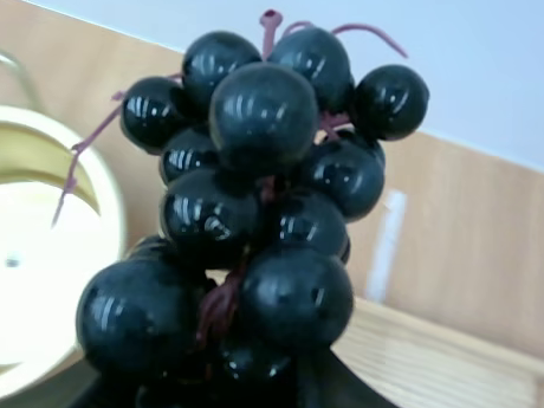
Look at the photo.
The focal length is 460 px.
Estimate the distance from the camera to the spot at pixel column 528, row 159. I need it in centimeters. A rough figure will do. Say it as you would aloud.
Thirty-six centimetres.
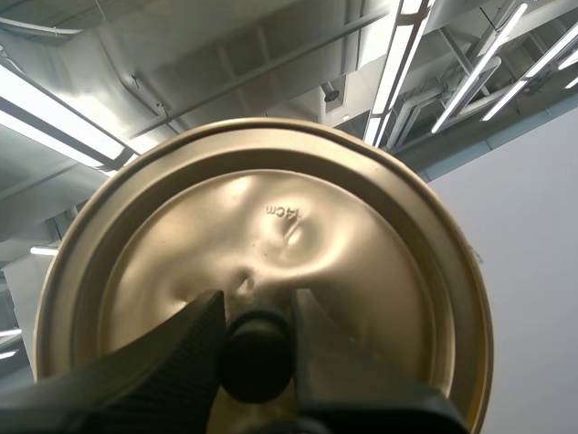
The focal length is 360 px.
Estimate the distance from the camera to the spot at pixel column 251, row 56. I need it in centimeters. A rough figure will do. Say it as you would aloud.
One hundred fifty-six centimetres.
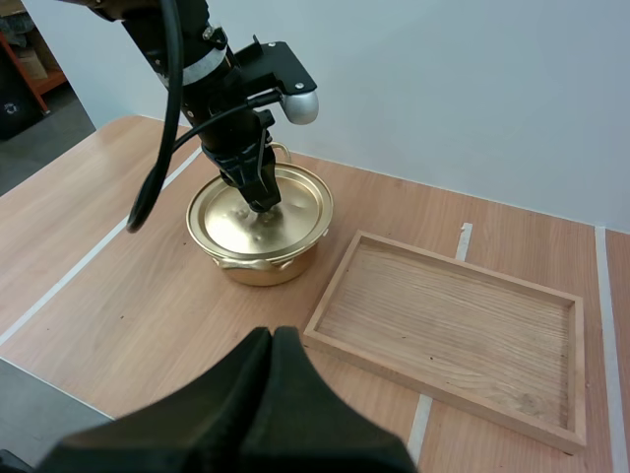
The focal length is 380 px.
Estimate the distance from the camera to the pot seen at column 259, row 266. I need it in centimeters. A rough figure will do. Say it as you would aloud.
Thirty-eight centimetres.
